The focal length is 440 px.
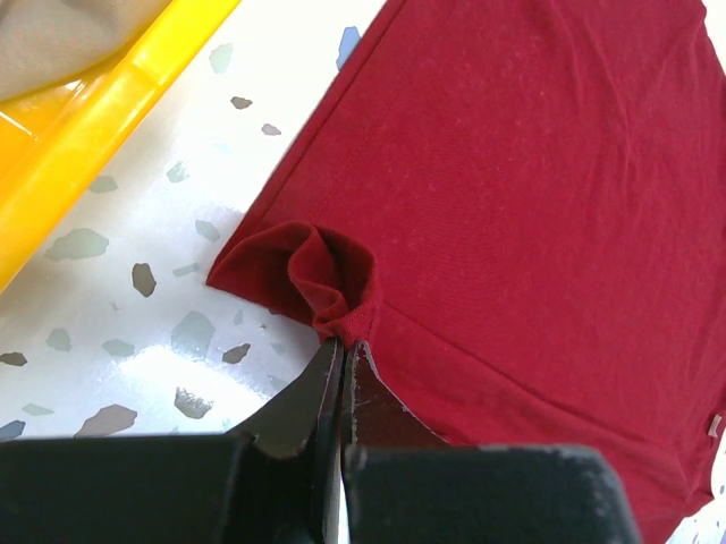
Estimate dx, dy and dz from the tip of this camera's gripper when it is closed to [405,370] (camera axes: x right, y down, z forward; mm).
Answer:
(28, 30, 108)

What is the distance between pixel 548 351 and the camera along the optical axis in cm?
32.6

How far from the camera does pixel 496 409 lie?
1.001 ft

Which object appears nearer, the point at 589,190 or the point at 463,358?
the point at 463,358

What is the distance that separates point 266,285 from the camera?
20.3 centimetres

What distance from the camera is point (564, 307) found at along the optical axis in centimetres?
32.8

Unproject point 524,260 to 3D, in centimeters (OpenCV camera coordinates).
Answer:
(10.3, -1.0, 29.5)

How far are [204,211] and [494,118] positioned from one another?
6.83 inches

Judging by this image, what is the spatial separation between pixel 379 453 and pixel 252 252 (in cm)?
17.2

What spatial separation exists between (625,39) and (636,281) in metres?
0.19

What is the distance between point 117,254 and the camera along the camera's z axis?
0.17 meters

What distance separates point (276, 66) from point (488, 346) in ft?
0.68

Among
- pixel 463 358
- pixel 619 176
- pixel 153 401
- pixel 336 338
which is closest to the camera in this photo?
pixel 336 338

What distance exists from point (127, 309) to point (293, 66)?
12.4 centimetres

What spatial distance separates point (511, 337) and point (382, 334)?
10.7 cm

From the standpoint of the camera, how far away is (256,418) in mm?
83

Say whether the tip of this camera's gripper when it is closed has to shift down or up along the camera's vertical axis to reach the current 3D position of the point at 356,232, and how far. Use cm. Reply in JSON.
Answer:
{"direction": "up", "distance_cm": 4.6}

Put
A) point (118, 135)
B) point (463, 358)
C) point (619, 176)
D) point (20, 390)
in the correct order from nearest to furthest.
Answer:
point (118, 135) → point (20, 390) → point (463, 358) → point (619, 176)

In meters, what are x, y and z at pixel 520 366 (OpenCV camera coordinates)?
(0.105, 0.064, 0.311)

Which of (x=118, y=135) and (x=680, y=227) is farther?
(x=680, y=227)

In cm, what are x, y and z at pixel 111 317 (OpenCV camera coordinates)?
(-10.2, 1.7, 17.3)

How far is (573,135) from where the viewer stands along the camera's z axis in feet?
0.98

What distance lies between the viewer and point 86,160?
10.8 centimetres

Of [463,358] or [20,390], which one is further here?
[463,358]

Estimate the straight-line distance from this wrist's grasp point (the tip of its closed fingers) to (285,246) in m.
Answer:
0.07

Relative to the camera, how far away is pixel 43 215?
0.11 m

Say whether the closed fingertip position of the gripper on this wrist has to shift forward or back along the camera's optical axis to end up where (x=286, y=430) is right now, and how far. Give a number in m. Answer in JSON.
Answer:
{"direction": "back", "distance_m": 0.072}
